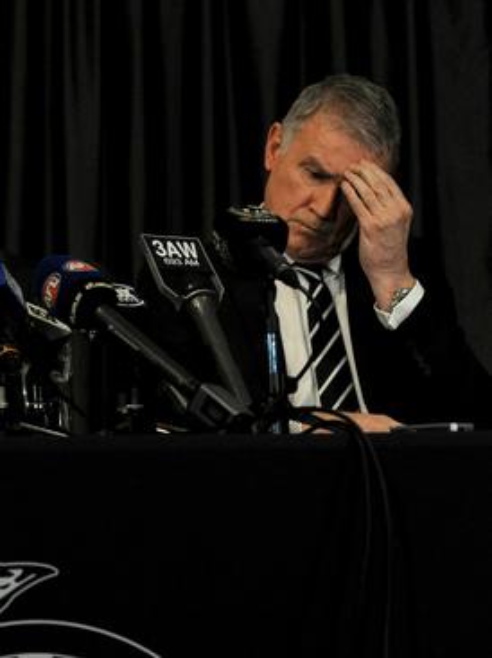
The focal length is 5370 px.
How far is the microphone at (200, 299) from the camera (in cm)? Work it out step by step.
Edge pixels: (166, 235), (247, 409)
True size across the view ≈ 22.8 cm
Size in the image = sqrt((247 - 166)^2 + (409 - 235)^2) = 192 px
Depth = focal length * true size / size in the image = 5370 * 22.8 / 192 = 637.7 cm
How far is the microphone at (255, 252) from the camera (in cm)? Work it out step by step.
Edge pixels: (220, 212), (304, 289)
True size across the view ≈ 13.8 cm
Size in the image = sqrt((304 - 220)^2 + (289 - 212)^2) = 114 px
Depth = focal length * true size / size in the image = 5370 * 13.8 / 114 = 650.1 cm
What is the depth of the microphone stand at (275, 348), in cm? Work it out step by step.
Edge pixels: (271, 281), (274, 433)
True size across the view ≈ 18.3 cm
Size in the image = sqrt((274 - 271)^2 + (433 - 281)^2) = 152 px
Depth = focal length * true size / size in the image = 5370 * 18.3 / 152 = 646.5 cm
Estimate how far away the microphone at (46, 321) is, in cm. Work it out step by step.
Edge pixels: (25, 304), (69, 336)
True size across the view ≈ 6.6 cm
Size in the image = sqrt((69 - 25)^2 + (336 - 304)^2) = 54 px
Depth = focal length * true size / size in the image = 5370 * 6.6 / 54 = 656.3 cm
